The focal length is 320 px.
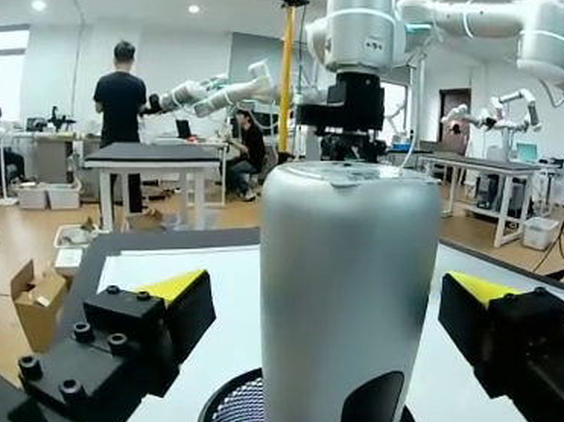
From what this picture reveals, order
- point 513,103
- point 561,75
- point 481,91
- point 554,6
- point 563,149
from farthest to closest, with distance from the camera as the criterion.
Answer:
point 481,91, point 513,103, point 563,149, point 561,75, point 554,6

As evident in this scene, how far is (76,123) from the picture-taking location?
4.010 m

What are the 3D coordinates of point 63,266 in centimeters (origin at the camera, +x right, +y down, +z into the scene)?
(-106.2, 30.6, 127.5)

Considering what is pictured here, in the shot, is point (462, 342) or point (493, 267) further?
point (493, 267)

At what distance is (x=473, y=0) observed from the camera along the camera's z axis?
2.600 meters

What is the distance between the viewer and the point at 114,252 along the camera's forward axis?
47.2 cm

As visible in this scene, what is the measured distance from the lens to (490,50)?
4.247 m

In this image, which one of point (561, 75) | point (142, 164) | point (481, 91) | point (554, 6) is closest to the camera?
point (554, 6)

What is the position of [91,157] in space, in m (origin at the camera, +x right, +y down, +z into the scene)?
(-0.954, -0.226, 1.383)

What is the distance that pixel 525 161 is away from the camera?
3.335m

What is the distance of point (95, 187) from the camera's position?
3363mm

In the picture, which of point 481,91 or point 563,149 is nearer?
point 563,149

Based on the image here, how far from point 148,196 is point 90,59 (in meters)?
2.472

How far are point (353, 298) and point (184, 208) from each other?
250.4cm

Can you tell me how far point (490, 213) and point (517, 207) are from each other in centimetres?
34.9

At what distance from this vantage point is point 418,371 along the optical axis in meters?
0.247

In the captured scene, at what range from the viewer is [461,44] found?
4.260 m

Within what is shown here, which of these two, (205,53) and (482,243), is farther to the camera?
(205,53)

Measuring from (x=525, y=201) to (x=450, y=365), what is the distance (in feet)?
10.710

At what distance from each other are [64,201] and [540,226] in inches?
189.26

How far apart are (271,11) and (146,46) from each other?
204.6cm

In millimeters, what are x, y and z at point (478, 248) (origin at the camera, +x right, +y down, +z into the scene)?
(1725, 391, 2484)

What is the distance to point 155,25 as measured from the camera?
4145 millimetres
